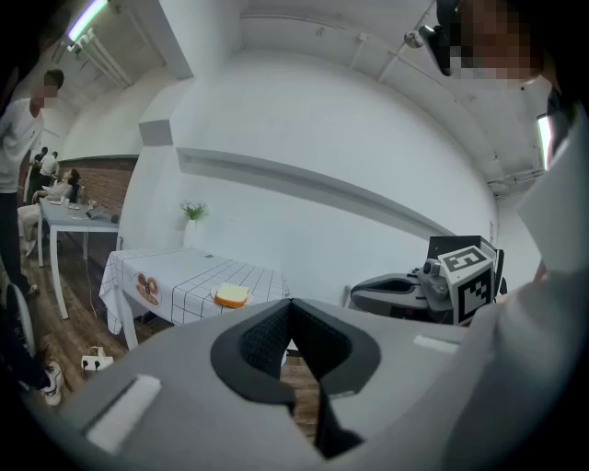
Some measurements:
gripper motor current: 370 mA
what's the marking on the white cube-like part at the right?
It has black and white square fiducial-style tags on its faces.

Give the 3D distance separating the bread at (231, 295) and pixel (317, 281). (in metres)
0.734 m

Compute the depth of pixel (340, 165) in camera coordinates. (in metres)
0.895 m

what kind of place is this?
It's an indoor room with white walls, a wood-look floor and a few tables, with people around.

What's the z-distance of the bread at (231, 295) from the camera? (in metres)
0.440 m

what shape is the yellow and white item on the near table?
It's roughly a square slice with rounded edges, like sandwich bread.

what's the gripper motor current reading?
370 mA

